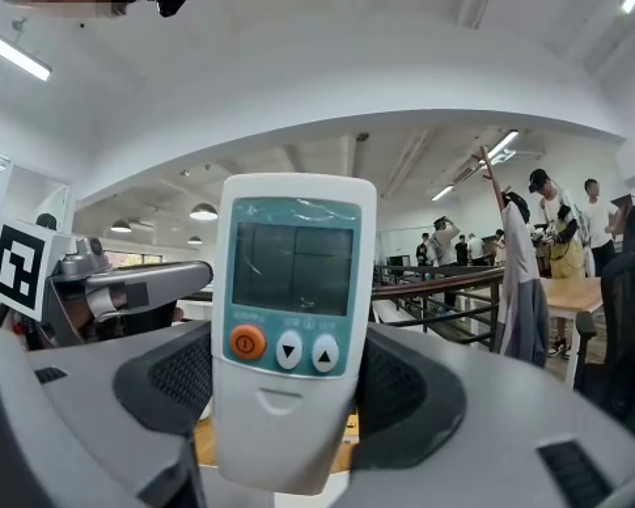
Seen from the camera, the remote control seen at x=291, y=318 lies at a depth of 0.08m.
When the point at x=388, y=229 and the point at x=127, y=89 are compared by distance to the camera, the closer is the point at x=127, y=89.
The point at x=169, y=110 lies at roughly 1.33m from the camera.
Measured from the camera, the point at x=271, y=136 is 1.25m away.
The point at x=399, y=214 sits 5.45m from the camera.
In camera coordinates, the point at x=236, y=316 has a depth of 0.08m.
